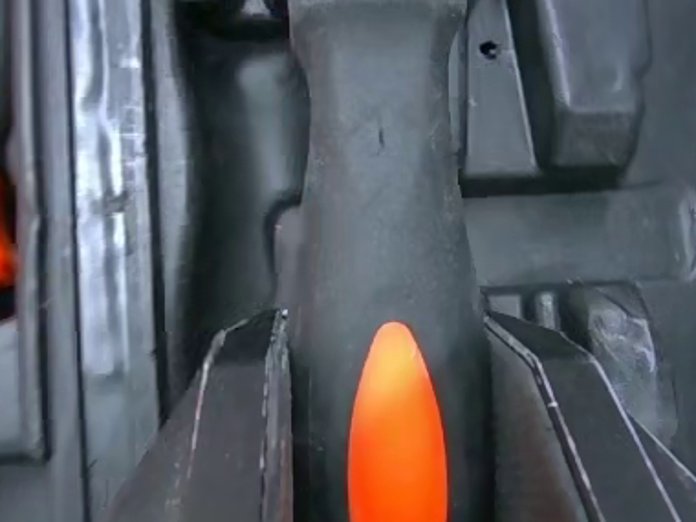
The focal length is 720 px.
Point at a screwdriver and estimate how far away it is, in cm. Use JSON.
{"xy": [387, 315], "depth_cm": 8.0}
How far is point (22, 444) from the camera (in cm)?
10.3
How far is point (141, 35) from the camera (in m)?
0.106
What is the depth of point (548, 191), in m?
0.132
